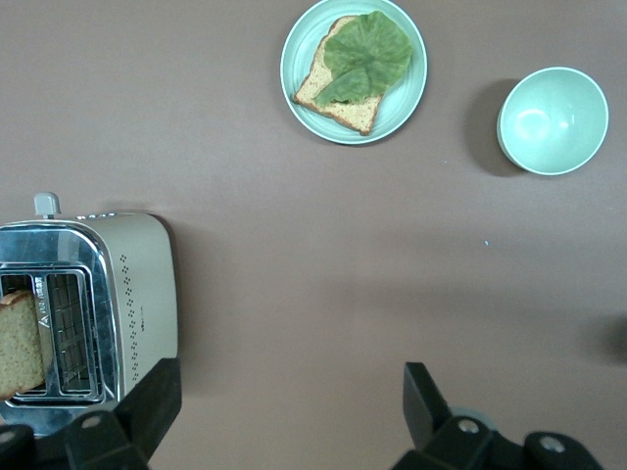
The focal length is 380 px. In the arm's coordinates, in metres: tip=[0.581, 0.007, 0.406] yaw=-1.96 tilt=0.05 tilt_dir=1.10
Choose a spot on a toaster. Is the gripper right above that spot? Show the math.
Toaster: at (96, 271)
Spot straight below the gripper: (322, 257)
Gap right in the picture ~ -0.236 m
Gap up in the picture ~ 0.012 m, ignoring height (the point only appears below the landing spot because of the viewpoint)
Picture right, in the arm's axes = (cos(yaw), sin(yaw)) = (cos(-1.96), sin(-1.96)) = (-0.379, -0.925)
Picture up, in the arm's axes = (-sin(yaw), cos(yaw)) = (0.925, -0.379)
Move = gap right * picture right + gap up * picture up = -0.236 * (-0.379, -0.925) + 0.012 * (0.925, -0.379) = (0.101, 0.214) m
New position = tip + move = (0.581, 0.007) + (0.101, 0.214) = (0.682, 0.221) m
Distance to move = sqrt(0.101**2 + 0.214**2) = 0.237 m
Lined up (within 0.02 m)? 0.237 >= 0.02, so no
